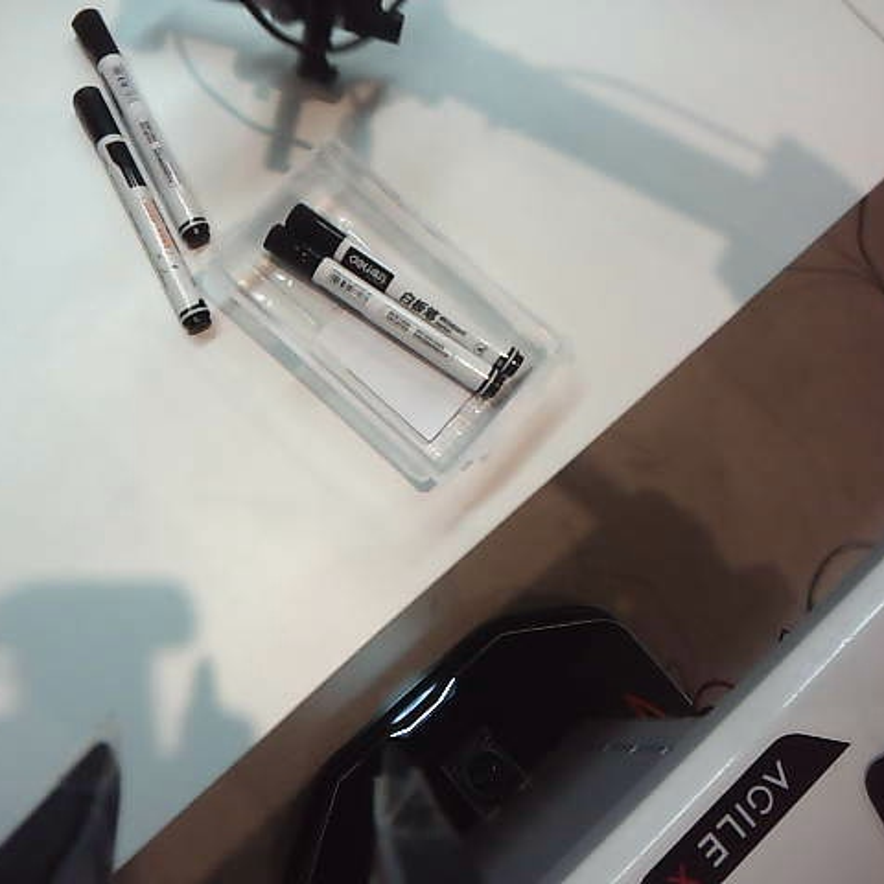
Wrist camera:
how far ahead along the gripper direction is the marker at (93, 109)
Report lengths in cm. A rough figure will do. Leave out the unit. 41
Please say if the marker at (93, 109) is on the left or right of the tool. left
